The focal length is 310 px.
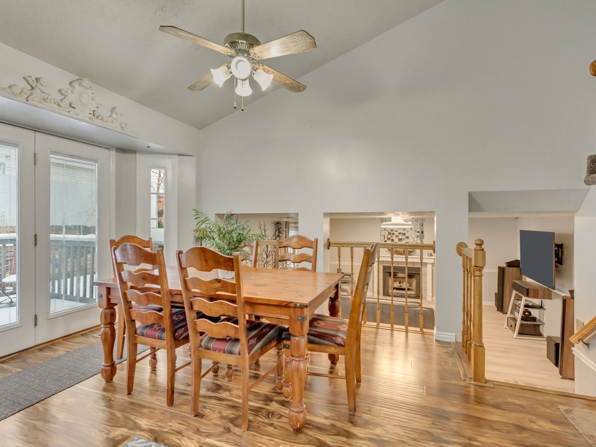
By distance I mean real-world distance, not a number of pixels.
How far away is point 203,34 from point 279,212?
2109mm

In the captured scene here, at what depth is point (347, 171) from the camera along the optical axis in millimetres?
3668

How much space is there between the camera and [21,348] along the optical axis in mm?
2831

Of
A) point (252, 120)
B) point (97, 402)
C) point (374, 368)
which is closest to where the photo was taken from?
point (97, 402)

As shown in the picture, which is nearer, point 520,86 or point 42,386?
point 42,386

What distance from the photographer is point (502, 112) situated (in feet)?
10.2

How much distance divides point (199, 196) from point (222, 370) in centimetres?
259

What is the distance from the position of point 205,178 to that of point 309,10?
8.11 ft

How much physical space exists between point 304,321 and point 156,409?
114 centimetres

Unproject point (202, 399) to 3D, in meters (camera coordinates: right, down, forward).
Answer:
(-0.63, 1.15, 2.02)

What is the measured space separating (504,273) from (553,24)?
4.72 metres

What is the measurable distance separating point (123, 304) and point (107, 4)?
218 cm

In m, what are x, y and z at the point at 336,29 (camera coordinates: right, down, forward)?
(0.40, -2.03, 3.24)

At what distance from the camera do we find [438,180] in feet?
10.8

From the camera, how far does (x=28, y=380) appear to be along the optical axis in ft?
7.46

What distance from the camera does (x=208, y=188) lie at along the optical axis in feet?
14.3

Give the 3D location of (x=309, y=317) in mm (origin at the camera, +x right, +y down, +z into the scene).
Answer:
(60, 512, 1692)

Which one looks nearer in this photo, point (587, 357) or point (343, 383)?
point (343, 383)

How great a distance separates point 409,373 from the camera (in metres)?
2.41

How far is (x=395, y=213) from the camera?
141 inches

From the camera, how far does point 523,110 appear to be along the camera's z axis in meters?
3.04

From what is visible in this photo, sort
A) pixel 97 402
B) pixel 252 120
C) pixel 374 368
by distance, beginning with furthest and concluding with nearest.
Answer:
pixel 252 120
pixel 374 368
pixel 97 402

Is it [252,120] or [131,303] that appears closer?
[131,303]
